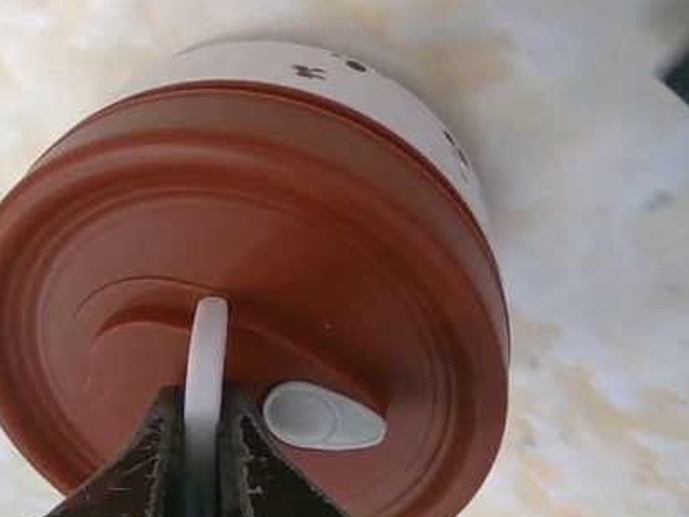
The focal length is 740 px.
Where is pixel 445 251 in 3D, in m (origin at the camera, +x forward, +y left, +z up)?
(0.131, -0.017, 0.001)

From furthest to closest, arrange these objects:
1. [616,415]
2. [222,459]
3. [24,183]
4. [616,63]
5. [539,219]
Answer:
[616,415]
[539,219]
[616,63]
[24,183]
[222,459]

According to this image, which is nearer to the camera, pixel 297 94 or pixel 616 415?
pixel 297 94

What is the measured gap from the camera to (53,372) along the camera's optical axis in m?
0.149

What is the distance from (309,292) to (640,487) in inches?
6.04

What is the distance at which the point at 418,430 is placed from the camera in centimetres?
14.9

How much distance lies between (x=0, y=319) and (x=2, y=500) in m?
0.176

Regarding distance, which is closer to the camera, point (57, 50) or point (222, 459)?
point (222, 459)

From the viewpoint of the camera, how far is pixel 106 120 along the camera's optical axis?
130mm

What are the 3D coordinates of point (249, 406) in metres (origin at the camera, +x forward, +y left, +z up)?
(0.127, 0.017, -0.026)

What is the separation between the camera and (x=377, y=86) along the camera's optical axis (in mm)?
159

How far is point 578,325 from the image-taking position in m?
0.209

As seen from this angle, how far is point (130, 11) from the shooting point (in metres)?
0.176

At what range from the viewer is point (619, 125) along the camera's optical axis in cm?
18.1

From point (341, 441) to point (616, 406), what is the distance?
0.106 meters

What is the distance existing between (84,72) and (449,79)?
0.091m

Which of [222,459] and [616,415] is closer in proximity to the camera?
[222,459]

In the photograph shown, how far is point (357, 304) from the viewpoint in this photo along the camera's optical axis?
13.6 centimetres

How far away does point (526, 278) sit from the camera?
20.3cm

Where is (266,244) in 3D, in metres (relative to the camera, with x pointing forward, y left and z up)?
(0.130, 0.014, 0.002)

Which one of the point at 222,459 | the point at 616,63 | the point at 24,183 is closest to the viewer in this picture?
the point at 222,459

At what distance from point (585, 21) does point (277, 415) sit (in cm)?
10.7
